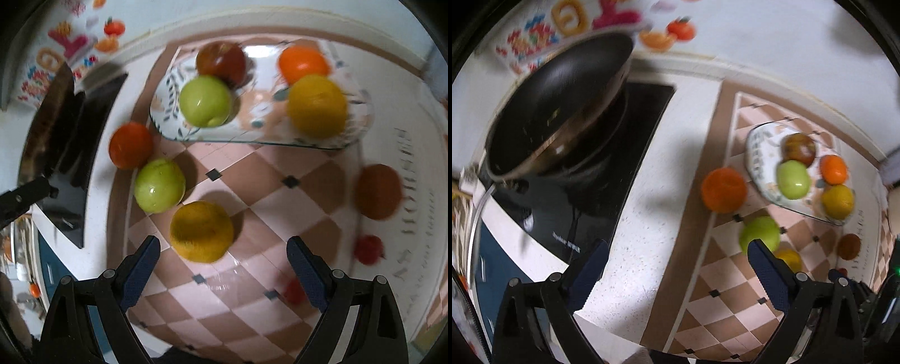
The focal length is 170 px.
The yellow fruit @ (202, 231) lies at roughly 0.14 m from the camera.
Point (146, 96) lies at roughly 0.25 m from the camera.
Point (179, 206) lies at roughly 0.20 m from the camera.
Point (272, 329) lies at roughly 0.15 m from the camera.
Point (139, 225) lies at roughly 0.21 m from the camera.
